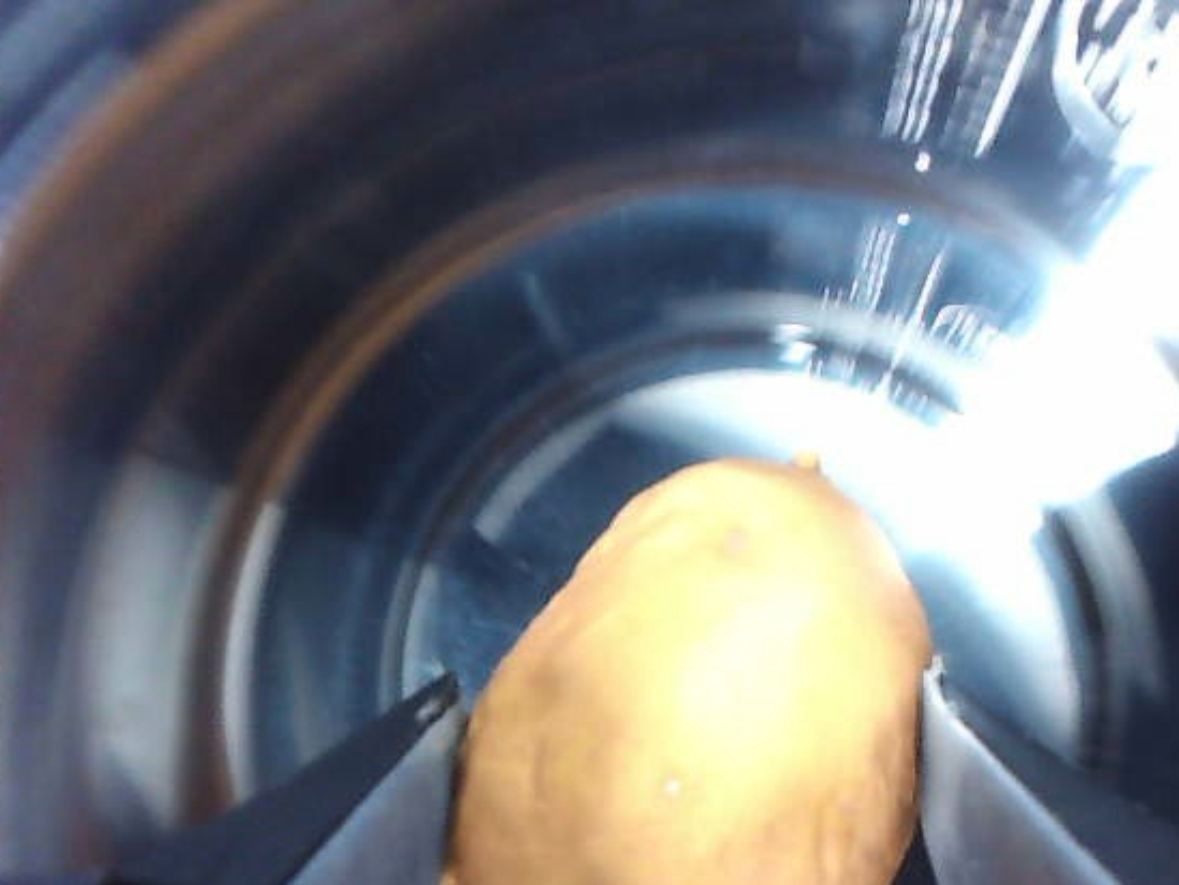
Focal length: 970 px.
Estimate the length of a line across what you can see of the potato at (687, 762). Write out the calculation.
Physical span ≈ 5.6 cm
Edge pixels: (473, 716), (913, 812)
Apparent span = √((913 - 473)² + (812 - 716)²) = 450 px
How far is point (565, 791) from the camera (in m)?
0.11
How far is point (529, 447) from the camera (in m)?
0.21
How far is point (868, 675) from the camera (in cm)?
11.8
